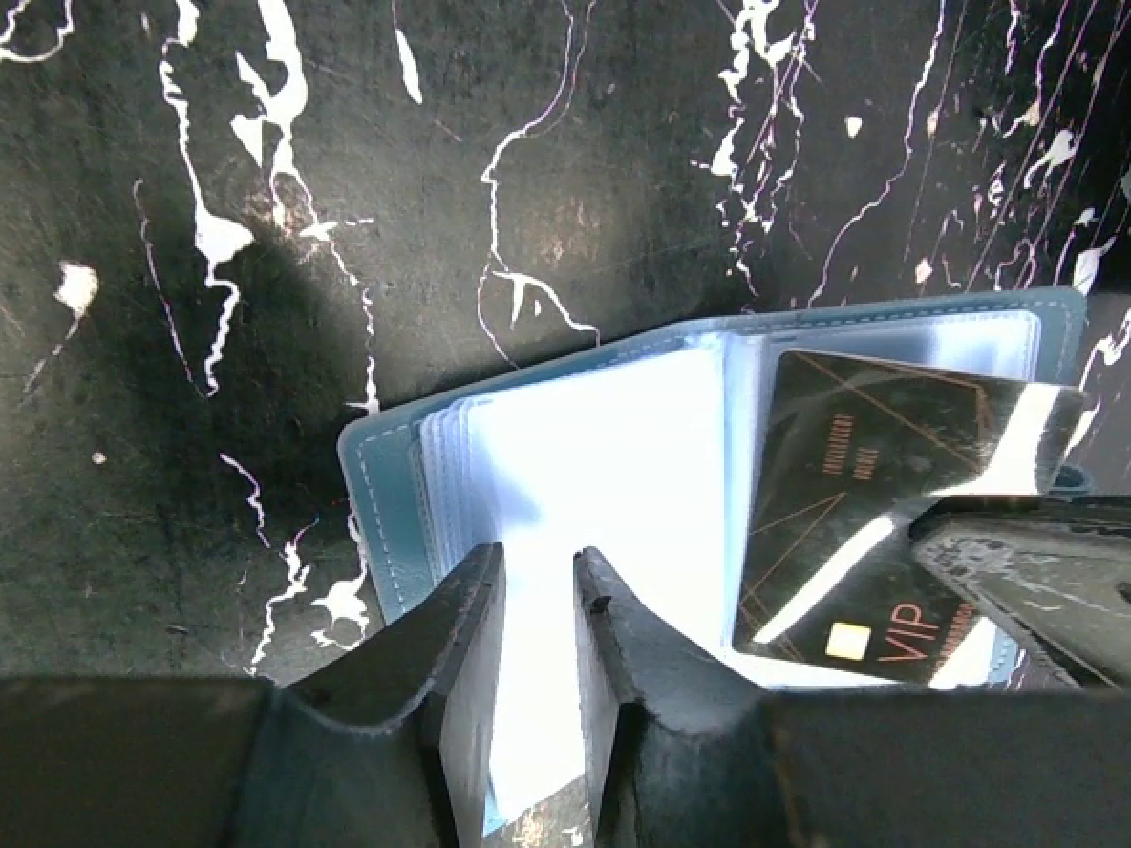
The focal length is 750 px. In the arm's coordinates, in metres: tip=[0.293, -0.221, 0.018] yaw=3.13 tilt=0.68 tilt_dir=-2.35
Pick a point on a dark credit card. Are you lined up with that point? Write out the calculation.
Dark credit card: at (870, 438)
Spot straight below the gripper: (523, 552)
Error right in the picture ≈ 0.064 m
Error up in the picture ≈ 0.023 m
Picture right, in the arm's axes = (cos(yaw), sin(yaw)) = (cos(3.13), sin(3.13)) = (-1.000, 0.012)
Picture up, in the arm's axes = (-sin(yaw), cos(yaw)) = (-0.012, -1.000)
Move = error right · picture right + error up · picture up = 0.064 · (-1.000, 0.012) + 0.023 · (-0.012, -1.000) = (-0.064, -0.022) m
Goal = tip + move = (0.293, -0.221) + (-0.064, -0.022) = (0.229, -0.243) m
Distance to move = √((-0.064)² + (-0.022)²) = 0.068 m
Lined up (within 0.02 m)? 0.068 ≥ 0.02, so no
